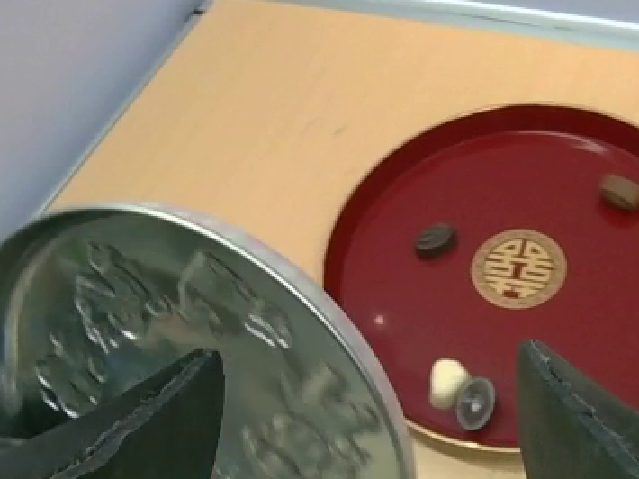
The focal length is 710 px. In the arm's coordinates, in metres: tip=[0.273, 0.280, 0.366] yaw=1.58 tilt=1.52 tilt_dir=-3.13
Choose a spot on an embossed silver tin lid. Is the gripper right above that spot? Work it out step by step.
Embossed silver tin lid: at (94, 294)
Going straight down, the gripper lands at: (389, 404)
Gap right in the image ≈ -0.079 m
Gap up in the image ≈ 0.037 m
Image right, in the arm's axes = (cos(yaw), sin(yaw)) = (cos(1.58), sin(1.58)) = (-0.009, 1.000)
Image up, in the arm's axes = (-sin(yaw), cos(yaw)) = (-1.000, -0.009)
Move = gap right × image right + gap up × image up = -0.079 × (-0.009, 1.000) + 0.037 × (-1.000, -0.009) = (-0.036, -0.079) m
Target = tip + move = (0.273, 0.280) + (-0.036, -0.079) = (0.237, 0.201) m
Distance to move = √((-0.036)² + (-0.079)²) = 0.087 m
Lined up (within 0.02 m)? 0.087 ≥ 0.02, so no
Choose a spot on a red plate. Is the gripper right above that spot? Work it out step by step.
Red plate: at (627, 292)
Going straight down, the gripper lands at: (389, 404)
Gap right in the image ≈ 0.104 m
Gap up in the image ≈ 0.220 m
Image right, in the arm's axes = (cos(yaw), sin(yaw)) = (cos(1.58), sin(1.58)) = (-0.009, 1.000)
Image up, in the arm's axes = (-sin(yaw), cos(yaw)) = (-1.000, -0.009)
Move = gap right × image right + gap up × image up = 0.104 × (-0.009, 1.000) + 0.220 × (-1.000, -0.009) = (-0.221, 0.102) m
Target = tip + move = (0.273, 0.280) + (-0.221, 0.102) = (0.052, 0.382) m
Distance to move = √((-0.221)² + 0.102²) = 0.243 m
Lined up (within 0.02 m)? 0.243 ≥ 0.02, so no
